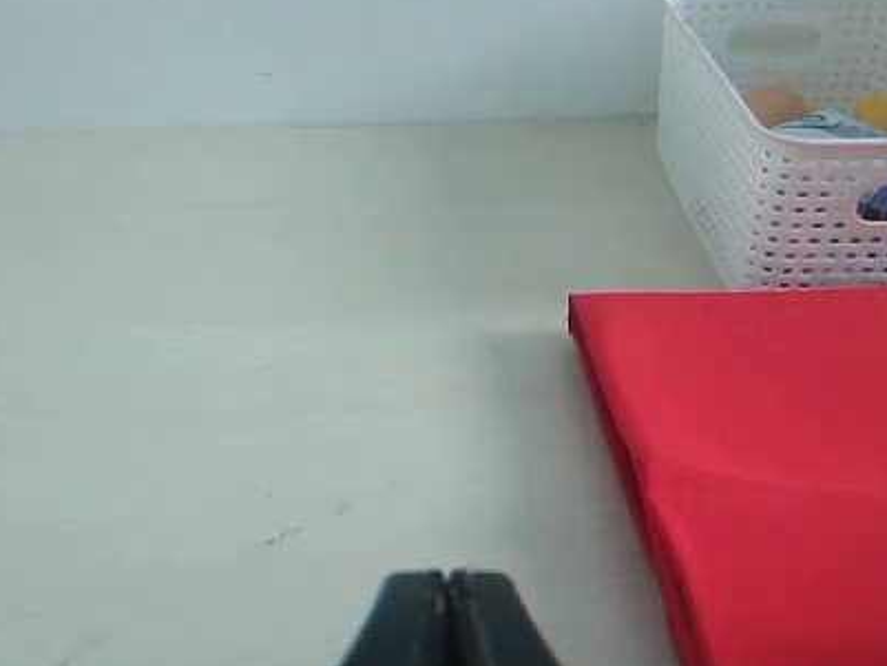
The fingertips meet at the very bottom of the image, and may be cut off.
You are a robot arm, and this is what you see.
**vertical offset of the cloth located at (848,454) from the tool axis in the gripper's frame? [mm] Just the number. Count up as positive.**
-100

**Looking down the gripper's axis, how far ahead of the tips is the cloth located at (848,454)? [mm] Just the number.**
261

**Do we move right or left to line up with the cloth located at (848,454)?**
right

